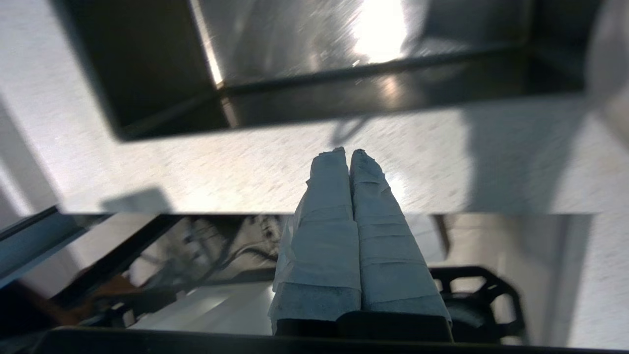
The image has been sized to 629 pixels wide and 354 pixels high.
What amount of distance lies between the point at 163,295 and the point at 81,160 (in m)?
0.277

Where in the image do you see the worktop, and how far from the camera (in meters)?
(245, 166), 0.345 meters

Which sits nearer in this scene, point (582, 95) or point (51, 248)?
point (582, 95)

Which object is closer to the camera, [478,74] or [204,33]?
[478,74]

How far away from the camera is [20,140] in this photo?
1.392 feet

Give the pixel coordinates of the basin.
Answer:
(304,93)

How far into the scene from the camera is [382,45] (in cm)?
44.5

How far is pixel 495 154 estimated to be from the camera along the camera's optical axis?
267mm

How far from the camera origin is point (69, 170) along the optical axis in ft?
1.437

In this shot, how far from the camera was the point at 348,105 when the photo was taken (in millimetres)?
320

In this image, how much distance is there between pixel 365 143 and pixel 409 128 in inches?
1.63

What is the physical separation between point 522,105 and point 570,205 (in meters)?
0.100

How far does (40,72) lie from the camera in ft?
1.204

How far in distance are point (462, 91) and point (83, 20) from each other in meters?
0.412

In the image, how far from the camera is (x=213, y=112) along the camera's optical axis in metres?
0.443

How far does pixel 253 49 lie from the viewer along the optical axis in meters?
0.507

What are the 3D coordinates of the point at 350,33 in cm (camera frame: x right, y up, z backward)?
(4.8, 20.8, -45.2)

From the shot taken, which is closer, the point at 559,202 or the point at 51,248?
the point at 559,202

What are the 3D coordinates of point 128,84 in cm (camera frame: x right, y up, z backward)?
(-24.0, 12.0, -39.8)
